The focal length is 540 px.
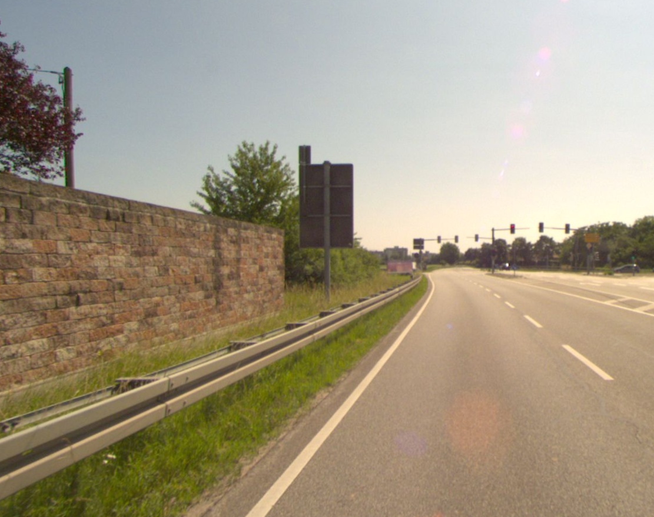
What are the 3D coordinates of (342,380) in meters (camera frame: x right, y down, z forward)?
(0.34, 1.81, 8.14)

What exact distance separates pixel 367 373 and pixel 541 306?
12391 millimetres

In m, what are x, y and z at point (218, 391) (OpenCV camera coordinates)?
(-0.90, 1.23, 5.36)

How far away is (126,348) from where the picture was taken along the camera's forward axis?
834cm

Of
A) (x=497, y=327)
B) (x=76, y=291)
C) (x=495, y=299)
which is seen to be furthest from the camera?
(x=495, y=299)

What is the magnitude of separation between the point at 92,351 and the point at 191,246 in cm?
289

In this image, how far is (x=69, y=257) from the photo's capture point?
7.28 meters

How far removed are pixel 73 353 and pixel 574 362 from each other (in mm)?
6975

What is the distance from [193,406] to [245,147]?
2316cm

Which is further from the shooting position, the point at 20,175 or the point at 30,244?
the point at 20,175

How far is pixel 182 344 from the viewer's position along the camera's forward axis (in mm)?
9750

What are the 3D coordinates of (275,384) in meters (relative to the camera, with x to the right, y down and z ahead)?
(-0.50, 1.52, 6.85)

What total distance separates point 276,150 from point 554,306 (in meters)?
15.1

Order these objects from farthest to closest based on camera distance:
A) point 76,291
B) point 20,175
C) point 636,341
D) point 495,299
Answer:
point 495,299, point 20,175, point 636,341, point 76,291

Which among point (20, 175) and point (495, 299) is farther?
point (495, 299)

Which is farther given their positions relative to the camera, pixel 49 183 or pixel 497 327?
pixel 497 327

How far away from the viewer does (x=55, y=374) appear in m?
7.03

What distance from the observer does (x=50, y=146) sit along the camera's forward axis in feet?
31.9

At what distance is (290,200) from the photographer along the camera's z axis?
2656 centimetres

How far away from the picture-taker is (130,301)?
8.41 metres

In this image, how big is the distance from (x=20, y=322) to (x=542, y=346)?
8.12 m

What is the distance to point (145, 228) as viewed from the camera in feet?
28.9

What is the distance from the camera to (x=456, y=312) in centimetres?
1790
